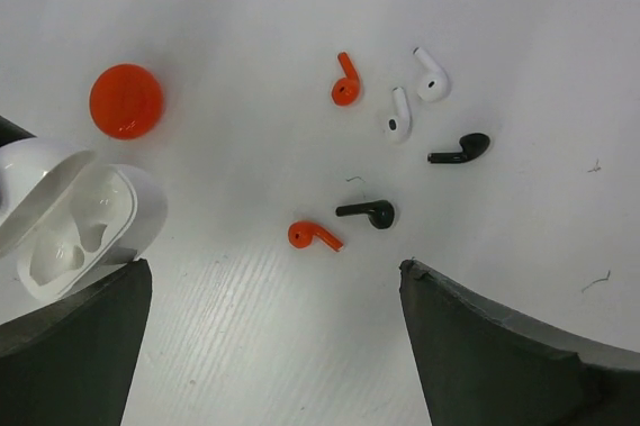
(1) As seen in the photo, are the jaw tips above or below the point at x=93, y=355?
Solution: above
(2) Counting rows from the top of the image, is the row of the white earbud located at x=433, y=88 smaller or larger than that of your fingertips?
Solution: smaller
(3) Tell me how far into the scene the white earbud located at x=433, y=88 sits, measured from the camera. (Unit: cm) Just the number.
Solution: 24.5
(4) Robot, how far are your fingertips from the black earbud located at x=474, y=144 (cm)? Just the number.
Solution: 14.6
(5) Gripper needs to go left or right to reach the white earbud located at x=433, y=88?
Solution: right
